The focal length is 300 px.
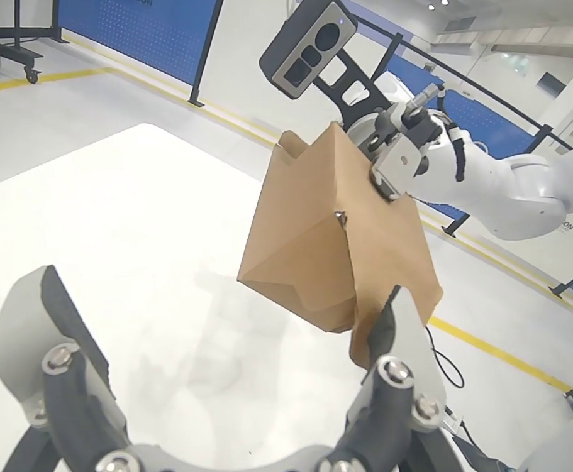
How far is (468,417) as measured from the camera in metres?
1.387

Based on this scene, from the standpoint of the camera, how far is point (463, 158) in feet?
1.011

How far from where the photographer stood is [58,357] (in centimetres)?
6.5

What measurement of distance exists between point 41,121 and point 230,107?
71.36 inches

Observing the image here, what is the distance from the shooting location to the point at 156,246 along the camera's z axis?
404 millimetres

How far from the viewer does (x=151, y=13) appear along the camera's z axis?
268.4 cm

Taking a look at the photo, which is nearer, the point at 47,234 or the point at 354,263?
the point at 354,263

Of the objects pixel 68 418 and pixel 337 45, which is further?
pixel 337 45

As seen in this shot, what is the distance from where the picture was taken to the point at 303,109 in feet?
9.860

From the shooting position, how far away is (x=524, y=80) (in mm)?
4749

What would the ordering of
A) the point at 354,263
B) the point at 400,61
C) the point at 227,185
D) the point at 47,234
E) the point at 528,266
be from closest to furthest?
the point at 354,263 < the point at 47,234 < the point at 227,185 < the point at 400,61 < the point at 528,266

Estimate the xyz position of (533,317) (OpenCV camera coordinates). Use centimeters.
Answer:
(207.3, 68.0, 270.8)

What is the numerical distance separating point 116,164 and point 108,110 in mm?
2045

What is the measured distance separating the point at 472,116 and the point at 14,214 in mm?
3338

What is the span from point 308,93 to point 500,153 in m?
1.780

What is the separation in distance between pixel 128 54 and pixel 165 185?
3.189 metres

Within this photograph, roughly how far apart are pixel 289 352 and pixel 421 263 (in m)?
0.258

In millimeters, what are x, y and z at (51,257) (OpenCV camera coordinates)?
(-266, 21, 301)

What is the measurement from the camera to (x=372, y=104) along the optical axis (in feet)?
0.975

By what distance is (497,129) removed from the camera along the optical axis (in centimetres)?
291.0

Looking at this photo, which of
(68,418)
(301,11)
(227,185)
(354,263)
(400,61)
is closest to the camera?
(68,418)

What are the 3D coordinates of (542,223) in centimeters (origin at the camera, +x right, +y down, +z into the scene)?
(35.6, -1.7, 46.5)

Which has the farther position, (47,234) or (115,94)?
(115,94)
